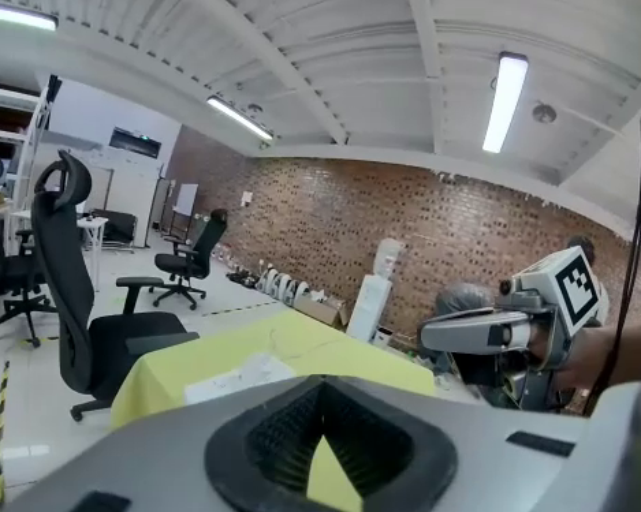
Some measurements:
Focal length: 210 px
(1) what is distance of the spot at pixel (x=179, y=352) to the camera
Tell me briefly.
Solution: Depth: 1.2 feet.
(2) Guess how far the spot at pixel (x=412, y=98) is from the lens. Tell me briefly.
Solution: Estimated at 6.2 feet.
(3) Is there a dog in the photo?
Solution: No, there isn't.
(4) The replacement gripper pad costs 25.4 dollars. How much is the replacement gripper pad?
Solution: The replacement gripper pad costs 25.4 dollars.
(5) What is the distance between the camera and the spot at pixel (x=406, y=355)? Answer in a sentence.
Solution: Its depth is about 7.5 feet.
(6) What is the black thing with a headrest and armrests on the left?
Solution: It is an office chair.
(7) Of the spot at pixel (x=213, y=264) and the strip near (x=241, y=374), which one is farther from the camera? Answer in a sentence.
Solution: That would be the spot at pixel (x=213, y=264).
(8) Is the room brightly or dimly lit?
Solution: The room is brightly lit.
